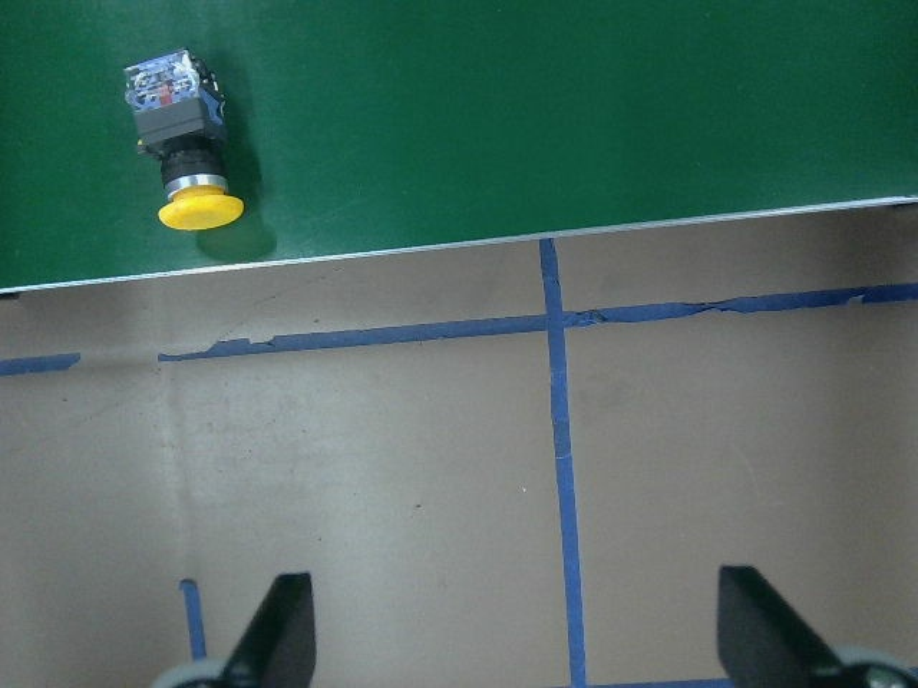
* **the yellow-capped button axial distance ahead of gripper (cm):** 16.3
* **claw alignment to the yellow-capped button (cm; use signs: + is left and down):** [+13.8, -10.7]
